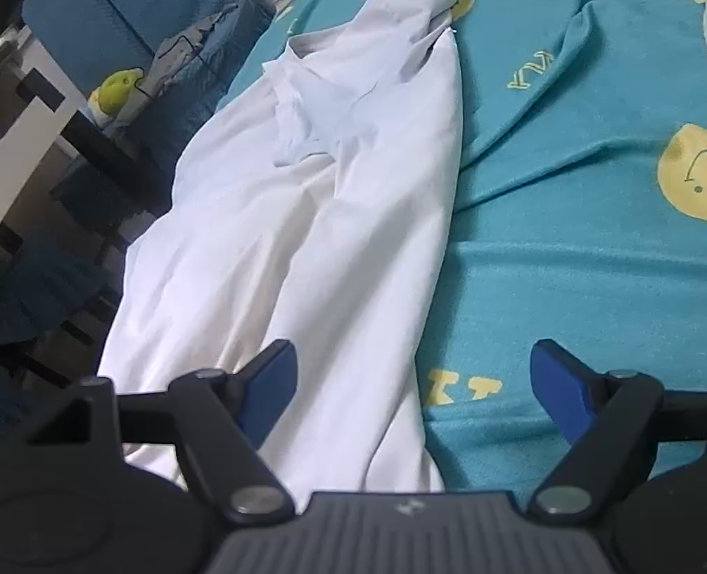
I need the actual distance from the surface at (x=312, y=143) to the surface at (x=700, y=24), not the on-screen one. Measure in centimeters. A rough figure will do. 34 cm
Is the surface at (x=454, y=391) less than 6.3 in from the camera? No
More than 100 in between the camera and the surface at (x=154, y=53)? No
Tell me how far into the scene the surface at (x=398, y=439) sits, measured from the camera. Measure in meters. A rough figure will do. 0.24 m
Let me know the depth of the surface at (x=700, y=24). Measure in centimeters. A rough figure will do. 29 cm
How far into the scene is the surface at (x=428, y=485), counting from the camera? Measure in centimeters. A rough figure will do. 22 cm
